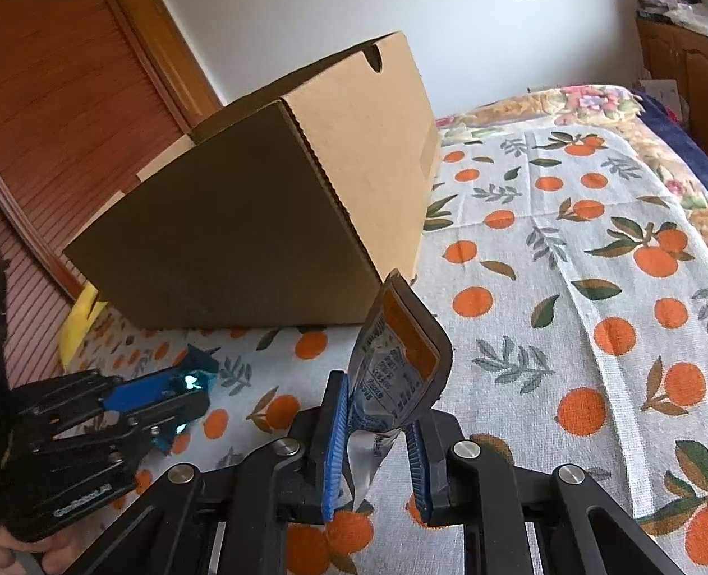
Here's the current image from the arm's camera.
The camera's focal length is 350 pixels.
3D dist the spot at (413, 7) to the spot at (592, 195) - 181.6 centimetres
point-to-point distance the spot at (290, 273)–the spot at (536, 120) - 101.7 centimetres
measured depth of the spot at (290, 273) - 17.0 centimetres
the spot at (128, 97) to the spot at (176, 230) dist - 110.5 centimetres
